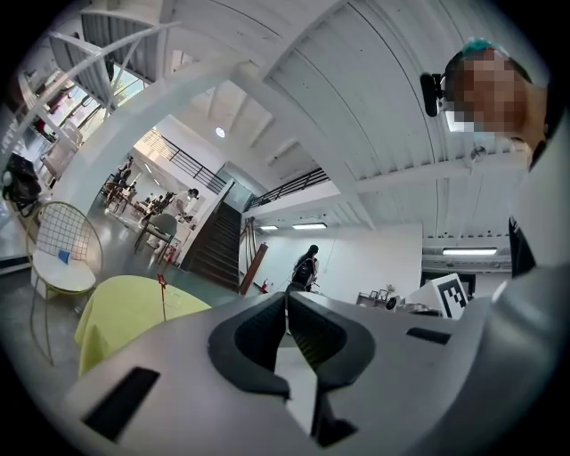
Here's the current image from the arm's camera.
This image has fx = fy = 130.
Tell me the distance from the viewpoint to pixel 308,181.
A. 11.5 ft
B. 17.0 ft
A. 11.5 ft

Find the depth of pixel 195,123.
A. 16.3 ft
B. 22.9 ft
A. 16.3 ft

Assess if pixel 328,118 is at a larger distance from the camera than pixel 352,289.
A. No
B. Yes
A. No

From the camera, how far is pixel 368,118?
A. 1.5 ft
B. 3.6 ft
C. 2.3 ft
B. 3.6 ft

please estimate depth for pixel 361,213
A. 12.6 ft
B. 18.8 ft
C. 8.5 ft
C. 8.5 ft

